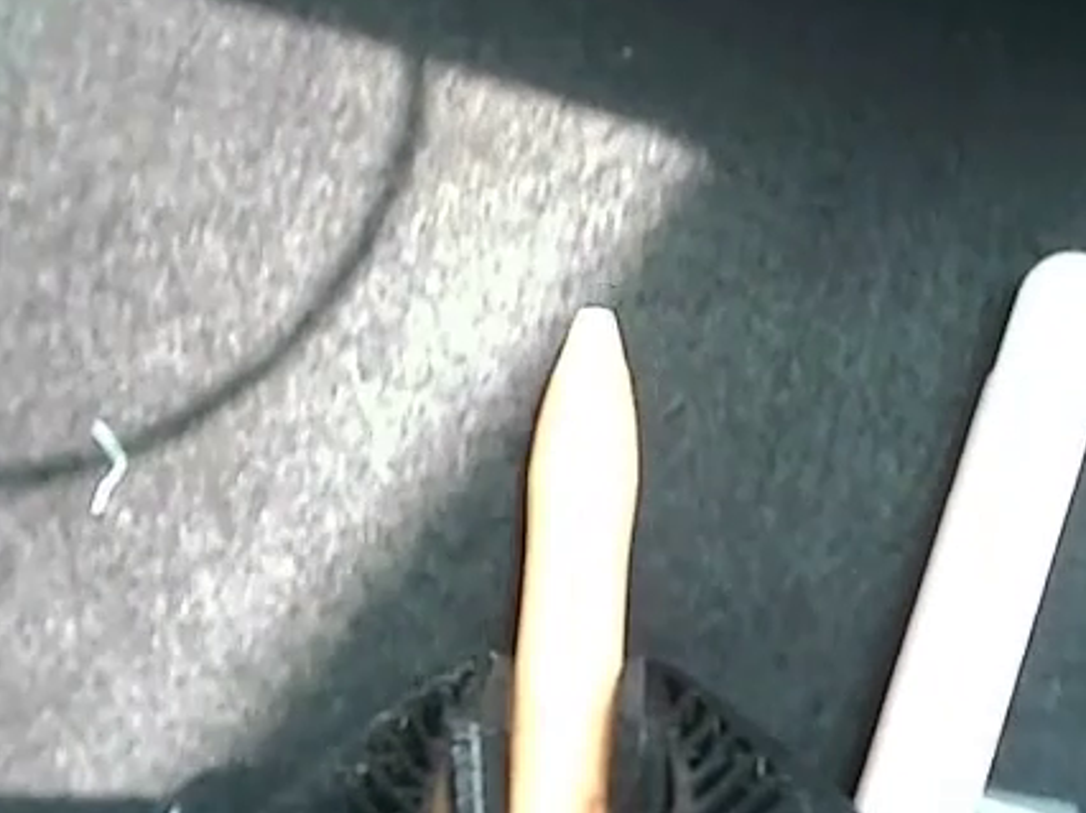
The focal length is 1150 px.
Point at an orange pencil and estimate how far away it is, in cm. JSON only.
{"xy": [582, 508], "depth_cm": 13.1}
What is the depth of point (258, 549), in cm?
13.2
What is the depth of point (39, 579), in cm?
12.8
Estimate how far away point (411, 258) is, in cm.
13.7
